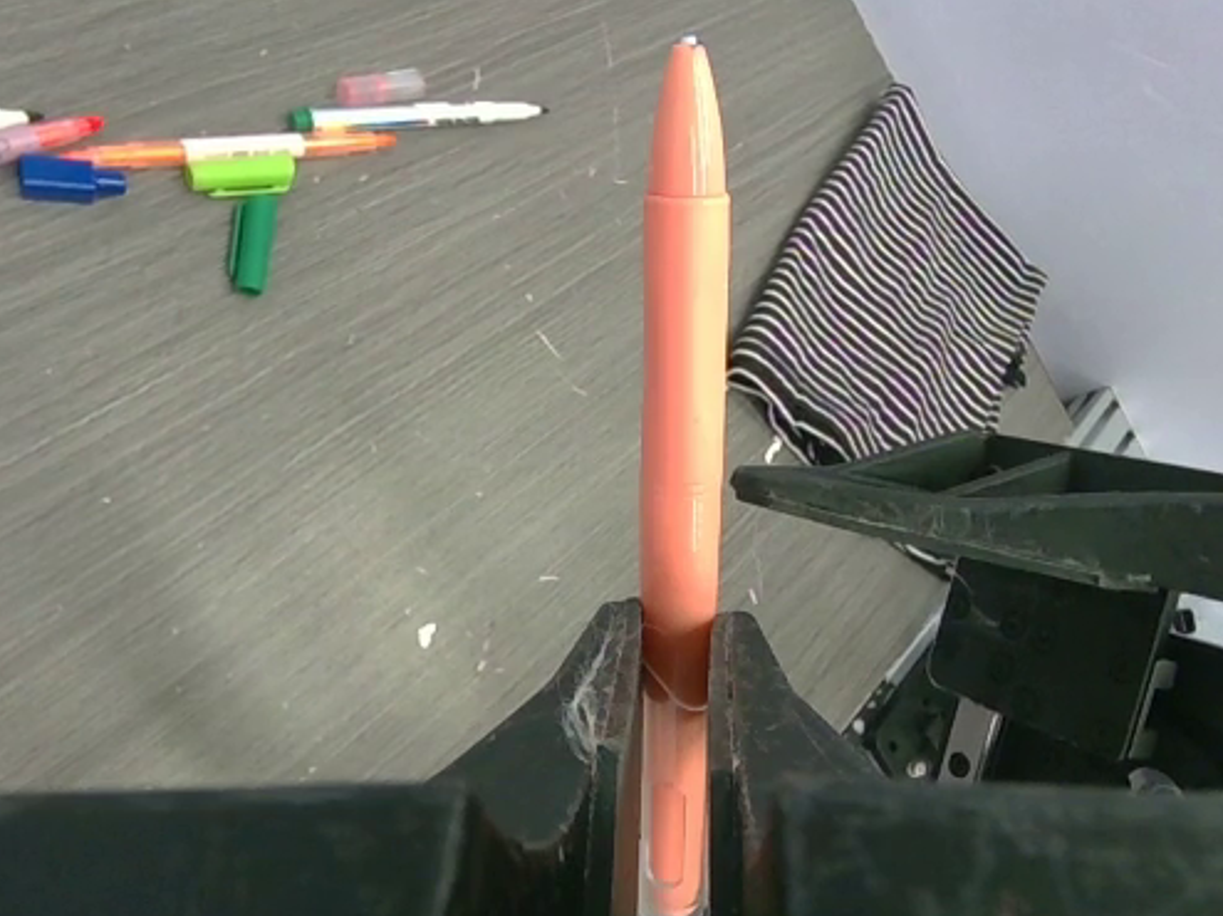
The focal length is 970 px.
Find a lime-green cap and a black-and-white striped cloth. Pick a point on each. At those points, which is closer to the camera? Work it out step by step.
Lime-green cap: pixel (253, 174), depth ≈ 39.1 cm
Black-and-white striped cloth: pixel (880, 340), depth ≈ 60.9 cm
Depths: 39.1 < 60.9
Closer to the camera: lime-green cap
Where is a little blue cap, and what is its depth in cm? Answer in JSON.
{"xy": [48, 179], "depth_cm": 34.5}
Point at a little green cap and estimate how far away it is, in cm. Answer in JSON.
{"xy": [253, 236], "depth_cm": 38.7}
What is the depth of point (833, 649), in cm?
55.3
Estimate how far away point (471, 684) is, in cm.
42.0
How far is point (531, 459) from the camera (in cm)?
45.7
